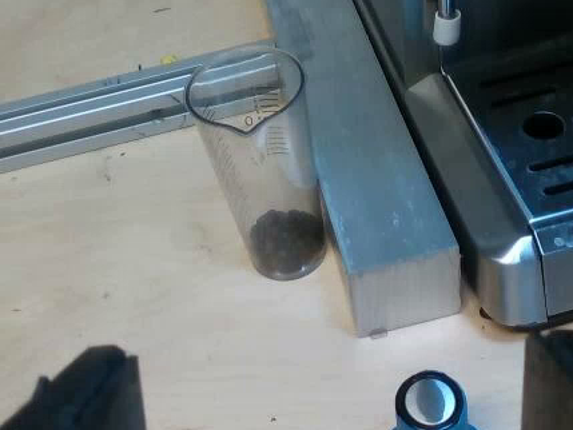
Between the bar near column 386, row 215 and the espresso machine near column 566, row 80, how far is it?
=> 11.8 cm
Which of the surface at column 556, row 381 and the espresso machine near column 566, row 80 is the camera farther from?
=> The espresso machine near column 566, row 80
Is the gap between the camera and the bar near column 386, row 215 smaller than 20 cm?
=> No
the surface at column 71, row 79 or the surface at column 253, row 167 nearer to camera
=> The surface at column 253, row 167
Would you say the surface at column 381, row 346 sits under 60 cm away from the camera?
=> Yes
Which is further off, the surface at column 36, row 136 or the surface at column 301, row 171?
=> The surface at column 36, row 136
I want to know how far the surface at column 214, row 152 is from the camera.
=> 35.1 cm
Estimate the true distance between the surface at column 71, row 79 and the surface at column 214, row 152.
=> 24.4 cm
